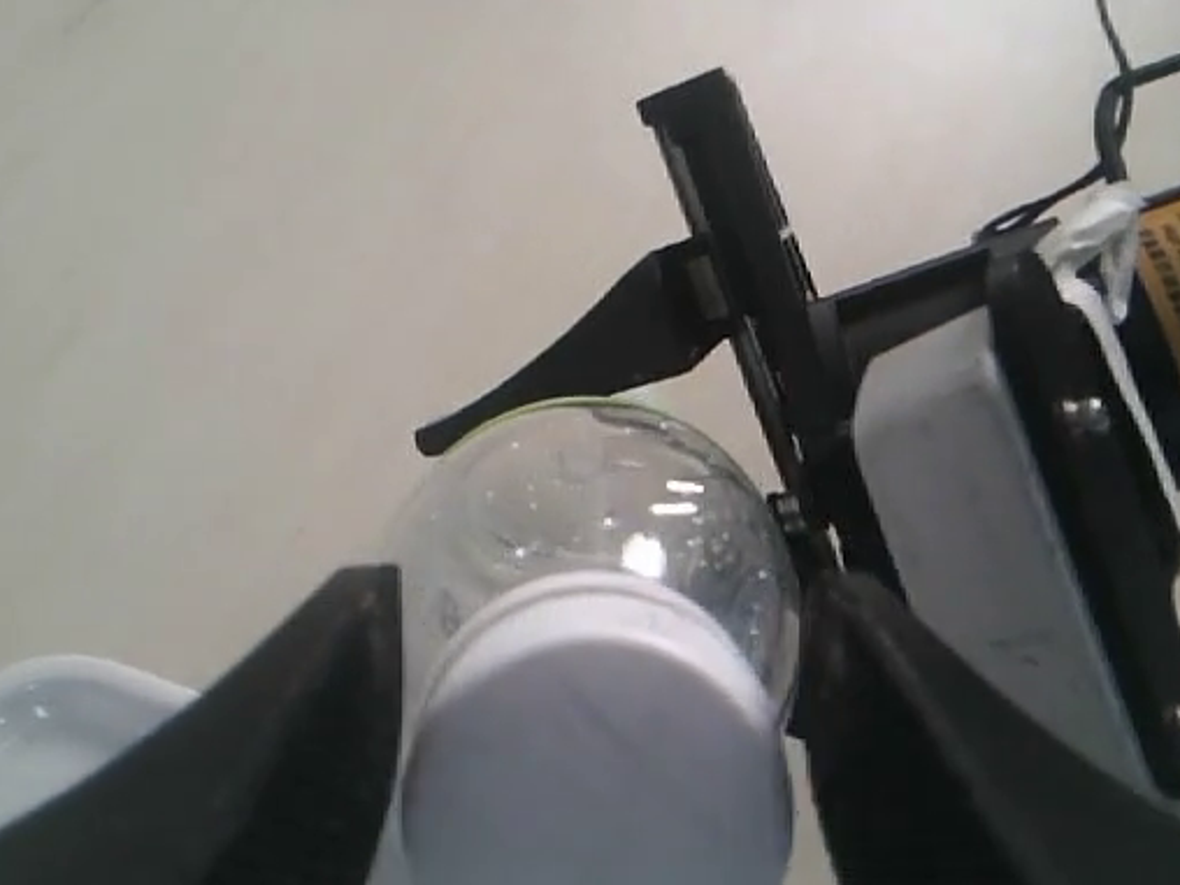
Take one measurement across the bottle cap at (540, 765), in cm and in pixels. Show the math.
Physical size ≈ 3.8 cm
Opposite edges: (405, 765), (783, 765)
Apparent size = 783 - 405 = 378 px
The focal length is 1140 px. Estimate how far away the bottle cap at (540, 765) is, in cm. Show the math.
Depth = focal length · physical size / apparent size = 1140 · 3.8 / 378 = 11.5 cm
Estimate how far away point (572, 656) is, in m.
0.11
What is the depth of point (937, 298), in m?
0.21
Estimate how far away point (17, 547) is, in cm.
30.8
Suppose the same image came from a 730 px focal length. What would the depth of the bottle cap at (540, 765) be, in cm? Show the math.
Depth = focal length · physical size / apparent size = 730 · 3.8 / 378 = 7.3 cm
